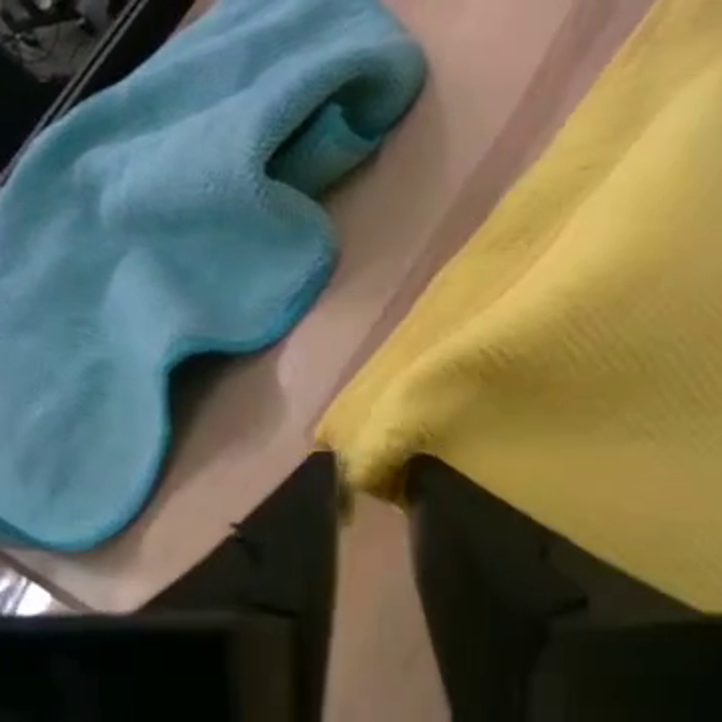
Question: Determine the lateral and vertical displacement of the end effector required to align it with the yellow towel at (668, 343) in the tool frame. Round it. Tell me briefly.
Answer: Just 5 centimeters right and 2 centimeters up.

